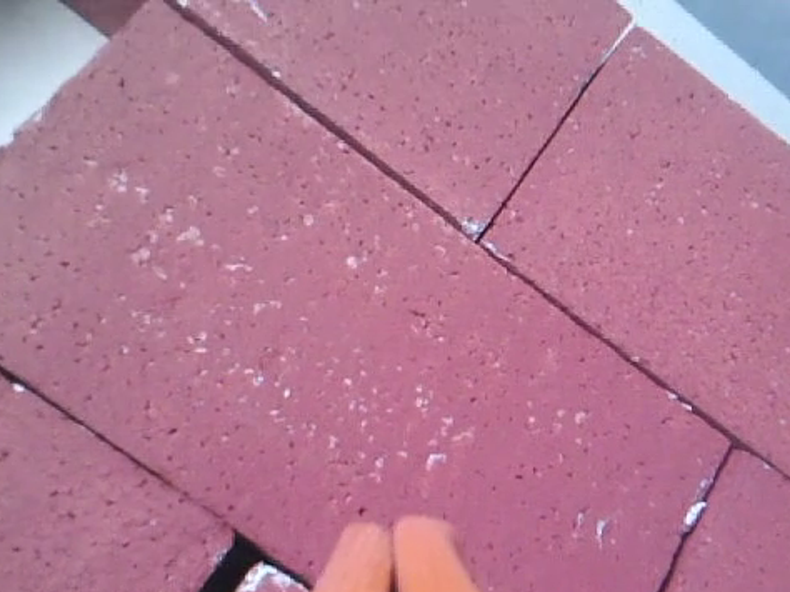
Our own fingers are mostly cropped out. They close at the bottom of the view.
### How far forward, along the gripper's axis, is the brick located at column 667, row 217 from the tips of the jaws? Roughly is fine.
approximately 19 cm

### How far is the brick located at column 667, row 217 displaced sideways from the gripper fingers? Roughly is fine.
right: 10 cm

